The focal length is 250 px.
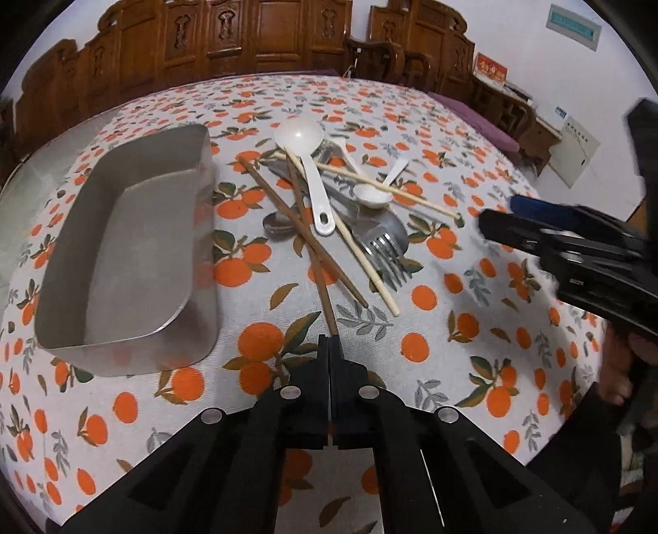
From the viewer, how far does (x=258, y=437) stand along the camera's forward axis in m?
0.057

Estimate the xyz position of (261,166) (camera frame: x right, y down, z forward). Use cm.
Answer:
(-7.0, -11.7, 23.7)

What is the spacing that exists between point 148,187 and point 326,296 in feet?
0.720

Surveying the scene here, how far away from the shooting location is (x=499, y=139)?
2.619ft

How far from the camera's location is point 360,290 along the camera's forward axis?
0.174 meters

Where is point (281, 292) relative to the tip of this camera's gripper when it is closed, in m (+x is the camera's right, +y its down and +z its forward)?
(-0.031, -0.026, 0.035)

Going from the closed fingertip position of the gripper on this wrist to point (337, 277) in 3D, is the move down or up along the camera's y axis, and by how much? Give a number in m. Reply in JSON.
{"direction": "up", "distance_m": 0.036}

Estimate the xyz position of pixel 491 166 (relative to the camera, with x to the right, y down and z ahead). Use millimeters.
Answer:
(287, -198, 345)

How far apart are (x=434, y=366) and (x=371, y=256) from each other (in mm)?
89

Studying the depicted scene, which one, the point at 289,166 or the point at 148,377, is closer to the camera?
the point at 148,377

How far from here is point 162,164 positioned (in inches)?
8.00

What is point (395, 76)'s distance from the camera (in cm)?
58.0

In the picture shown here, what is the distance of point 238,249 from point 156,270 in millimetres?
66

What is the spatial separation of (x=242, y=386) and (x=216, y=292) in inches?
2.58

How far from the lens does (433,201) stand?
0.246 meters

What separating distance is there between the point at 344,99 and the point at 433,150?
213 millimetres

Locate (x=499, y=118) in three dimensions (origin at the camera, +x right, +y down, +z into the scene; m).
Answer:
(0.926, -0.876, 0.923)

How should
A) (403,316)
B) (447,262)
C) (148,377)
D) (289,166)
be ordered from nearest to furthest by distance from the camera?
(148,377) < (403,316) < (447,262) < (289,166)

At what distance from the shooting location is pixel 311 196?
8.12 inches

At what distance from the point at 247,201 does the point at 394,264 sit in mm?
135

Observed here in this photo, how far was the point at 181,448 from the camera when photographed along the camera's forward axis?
0.165 feet

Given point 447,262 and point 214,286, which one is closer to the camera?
point 214,286

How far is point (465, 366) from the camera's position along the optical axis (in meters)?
0.152

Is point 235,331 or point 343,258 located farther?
point 343,258

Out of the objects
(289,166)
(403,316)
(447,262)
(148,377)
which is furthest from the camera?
(289,166)

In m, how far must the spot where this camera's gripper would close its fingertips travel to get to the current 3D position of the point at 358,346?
0.030

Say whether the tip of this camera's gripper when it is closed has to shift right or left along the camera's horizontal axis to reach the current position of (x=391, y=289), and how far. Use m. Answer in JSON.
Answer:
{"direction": "right", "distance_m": 0.045}
